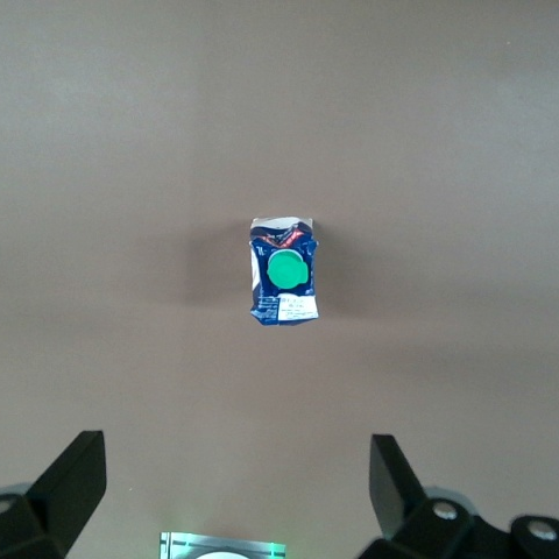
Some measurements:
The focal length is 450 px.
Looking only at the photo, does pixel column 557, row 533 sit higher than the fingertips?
no
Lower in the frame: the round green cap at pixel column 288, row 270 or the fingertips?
the fingertips
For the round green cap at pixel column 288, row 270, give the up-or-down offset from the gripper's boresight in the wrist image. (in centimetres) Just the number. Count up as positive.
4.2
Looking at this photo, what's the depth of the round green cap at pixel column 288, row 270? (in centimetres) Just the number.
38.8
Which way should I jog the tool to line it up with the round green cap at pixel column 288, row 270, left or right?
right
